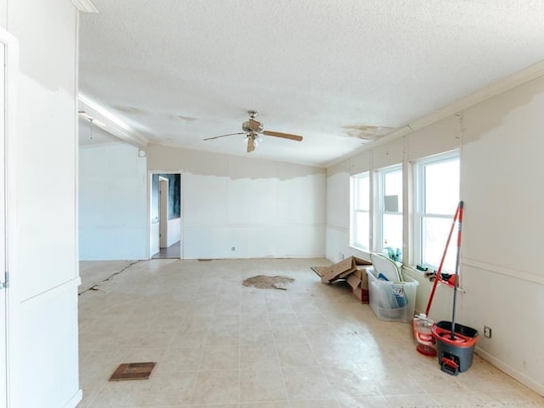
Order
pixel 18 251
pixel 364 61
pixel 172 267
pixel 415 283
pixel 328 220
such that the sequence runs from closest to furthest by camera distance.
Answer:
1. pixel 18 251
2. pixel 364 61
3. pixel 415 283
4. pixel 172 267
5. pixel 328 220

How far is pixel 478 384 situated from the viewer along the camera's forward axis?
2176 millimetres

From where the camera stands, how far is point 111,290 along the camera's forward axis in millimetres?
4311

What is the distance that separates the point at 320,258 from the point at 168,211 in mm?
4729

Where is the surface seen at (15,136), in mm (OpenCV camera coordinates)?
(-1295, -340, 1361)

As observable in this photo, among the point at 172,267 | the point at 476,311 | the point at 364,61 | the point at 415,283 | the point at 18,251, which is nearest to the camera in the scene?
the point at 18,251

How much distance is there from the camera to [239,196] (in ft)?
22.7

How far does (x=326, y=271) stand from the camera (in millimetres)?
4881

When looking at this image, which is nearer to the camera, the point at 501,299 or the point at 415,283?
the point at 501,299

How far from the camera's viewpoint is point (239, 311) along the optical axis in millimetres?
3537

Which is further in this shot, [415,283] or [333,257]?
[333,257]

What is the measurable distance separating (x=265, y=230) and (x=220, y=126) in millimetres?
3167

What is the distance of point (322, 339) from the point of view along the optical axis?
9.34 ft

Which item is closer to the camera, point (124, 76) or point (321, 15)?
point (321, 15)

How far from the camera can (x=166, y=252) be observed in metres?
7.53

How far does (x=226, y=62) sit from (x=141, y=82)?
1.27 metres

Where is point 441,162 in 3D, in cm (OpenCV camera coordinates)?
(193, -48, 329)

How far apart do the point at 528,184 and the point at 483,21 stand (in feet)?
4.20

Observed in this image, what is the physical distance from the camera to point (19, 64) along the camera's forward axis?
1.39 m

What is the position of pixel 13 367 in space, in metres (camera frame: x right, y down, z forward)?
(-1.29, 0.82, 1.35)

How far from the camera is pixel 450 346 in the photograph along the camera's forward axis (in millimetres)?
2312

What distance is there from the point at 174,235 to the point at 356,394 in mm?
8088

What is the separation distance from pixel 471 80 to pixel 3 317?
11.3 ft
